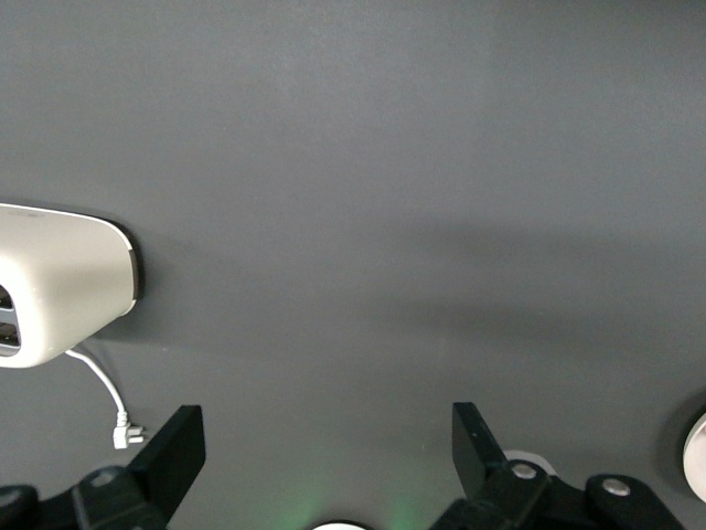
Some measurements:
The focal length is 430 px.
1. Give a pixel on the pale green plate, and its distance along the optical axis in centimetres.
No pale green plate in view, so I can't say.
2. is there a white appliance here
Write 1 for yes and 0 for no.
1
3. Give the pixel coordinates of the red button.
I don't see the red button anywhere in the frame.
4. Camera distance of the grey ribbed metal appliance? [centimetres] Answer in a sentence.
I can't spot any grey ribbed metal appliance.
